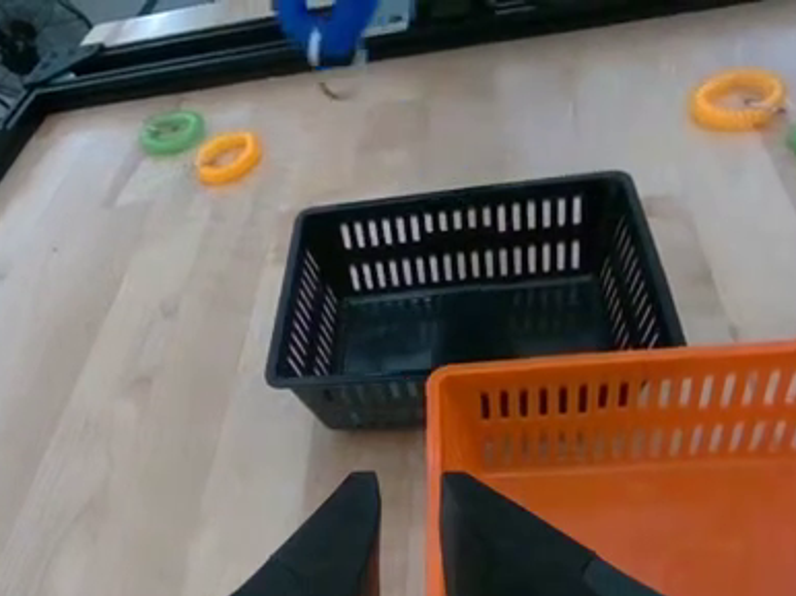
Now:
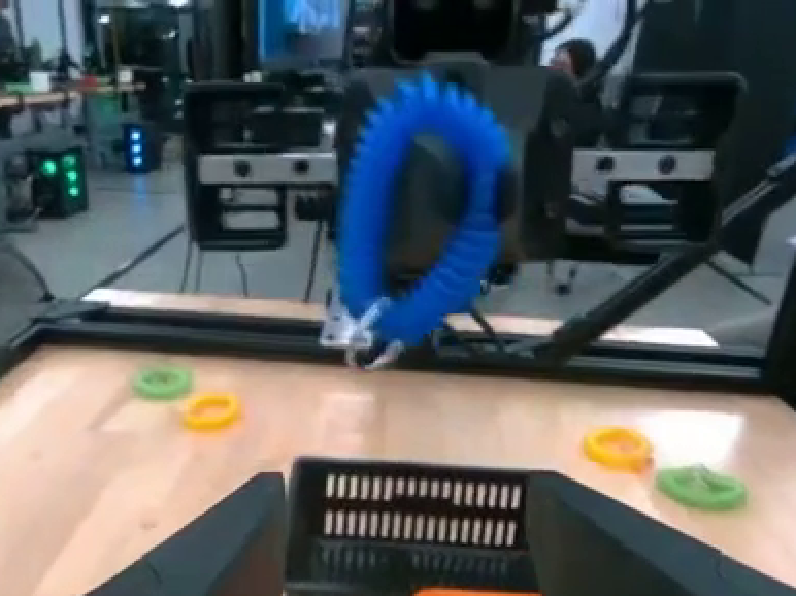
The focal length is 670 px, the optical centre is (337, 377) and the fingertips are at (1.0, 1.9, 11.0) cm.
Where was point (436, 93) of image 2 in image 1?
out of view
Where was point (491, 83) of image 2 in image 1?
out of view
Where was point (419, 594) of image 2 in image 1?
[434, 375]
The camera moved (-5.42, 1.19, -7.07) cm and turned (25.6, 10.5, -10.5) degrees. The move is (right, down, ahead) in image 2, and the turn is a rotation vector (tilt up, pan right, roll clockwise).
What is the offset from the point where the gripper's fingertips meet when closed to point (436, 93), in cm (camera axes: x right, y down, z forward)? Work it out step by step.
Same point in image 1: out of view, so can't triangulate
Depth ≈ 14.9 cm
Right of the camera = (x - centre x) · depth / focal length = (436 - 337) · 14.9 / 670 = 2.2 cm
Down from the camera = (y - centre y) · depth / focal length = (93 - 377) · 14.9 / 670 = -6.3 cm
Offset = (right, down, depth) - fingertips = (2.2, -6.3, 14.9) - (1.0, 1.9, 11.0) = (1.2, -8.2, 3.9) cm
Would closing now pinch that exact spot? no
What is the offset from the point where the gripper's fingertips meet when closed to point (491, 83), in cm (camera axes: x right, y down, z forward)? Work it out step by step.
Same point in image 1: out of view, so can't triangulate
Depth ≈ 21.2 cm
Right of the camera = (x - centre x) · depth / focal length = (491 - 337) · 21.2 / 670 = 4.9 cm
Down from the camera = (y - centre y) · depth / focal length = (83 - 377) · 21.2 / 670 = -9.3 cm
Offset = (right, down, depth) - fingertips = (4.9, -9.3, 21.2) - (1.0, 1.9, 11.0) = (3.9, -11.2, 10.2) cm
Would closing now pinch that exact spot? no
